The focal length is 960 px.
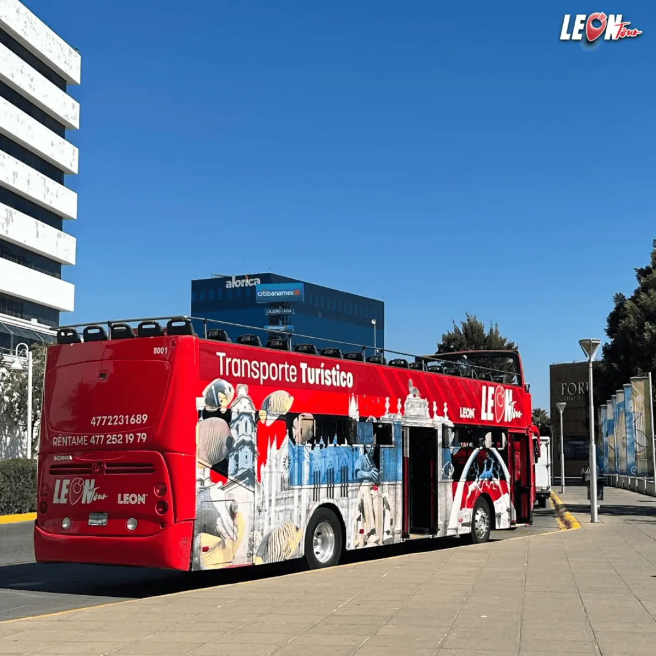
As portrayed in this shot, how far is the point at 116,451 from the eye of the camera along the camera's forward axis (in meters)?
12.0

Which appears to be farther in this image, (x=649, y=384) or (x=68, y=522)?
(x=649, y=384)

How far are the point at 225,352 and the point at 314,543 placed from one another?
3490mm

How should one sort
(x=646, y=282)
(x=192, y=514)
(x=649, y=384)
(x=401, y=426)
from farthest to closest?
1. (x=646, y=282)
2. (x=649, y=384)
3. (x=401, y=426)
4. (x=192, y=514)

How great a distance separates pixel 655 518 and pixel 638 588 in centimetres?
1444

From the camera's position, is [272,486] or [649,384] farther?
[649,384]

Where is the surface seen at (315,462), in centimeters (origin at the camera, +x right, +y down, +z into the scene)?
(-18, 196, 1407)

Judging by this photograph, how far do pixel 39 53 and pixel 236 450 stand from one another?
7163cm

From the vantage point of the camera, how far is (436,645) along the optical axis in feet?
26.4

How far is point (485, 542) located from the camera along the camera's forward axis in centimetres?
1866

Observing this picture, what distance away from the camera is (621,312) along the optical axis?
53.8m

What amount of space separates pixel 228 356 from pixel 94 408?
1836 millimetres

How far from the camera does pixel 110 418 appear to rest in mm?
12125

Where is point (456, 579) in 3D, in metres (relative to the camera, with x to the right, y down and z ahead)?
(1.64, 3.21, 12.29)

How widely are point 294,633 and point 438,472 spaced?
9.18 meters

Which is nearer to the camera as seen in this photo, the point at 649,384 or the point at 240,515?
the point at 240,515

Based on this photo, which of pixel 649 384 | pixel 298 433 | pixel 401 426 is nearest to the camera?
pixel 298 433

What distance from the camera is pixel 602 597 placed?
1077 centimetres

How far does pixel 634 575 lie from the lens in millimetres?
12914

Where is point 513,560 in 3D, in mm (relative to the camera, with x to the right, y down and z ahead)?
(2812, 3535, 14609)

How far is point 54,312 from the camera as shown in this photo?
3140 inches

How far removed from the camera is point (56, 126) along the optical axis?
79.7 meters

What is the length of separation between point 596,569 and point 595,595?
2.77m
